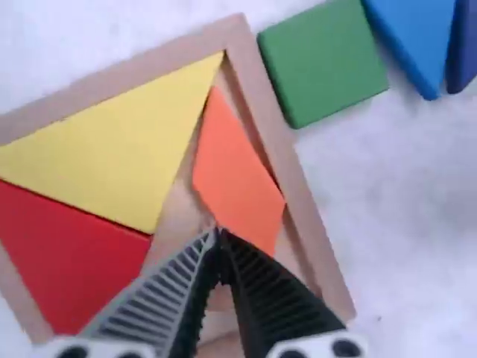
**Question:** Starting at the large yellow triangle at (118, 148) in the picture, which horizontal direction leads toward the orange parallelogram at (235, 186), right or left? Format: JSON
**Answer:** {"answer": "right"}

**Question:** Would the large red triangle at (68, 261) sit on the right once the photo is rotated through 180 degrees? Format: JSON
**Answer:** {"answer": "yes"}

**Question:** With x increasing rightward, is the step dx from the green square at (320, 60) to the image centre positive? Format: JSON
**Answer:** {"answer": "no"}

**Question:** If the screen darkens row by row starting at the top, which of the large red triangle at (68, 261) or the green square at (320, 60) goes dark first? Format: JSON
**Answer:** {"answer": "the green square"}

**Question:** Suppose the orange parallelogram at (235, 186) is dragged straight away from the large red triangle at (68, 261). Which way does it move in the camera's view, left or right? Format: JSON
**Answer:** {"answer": "right"}

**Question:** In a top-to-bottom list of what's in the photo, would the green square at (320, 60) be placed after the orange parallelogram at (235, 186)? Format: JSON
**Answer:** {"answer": "no"}

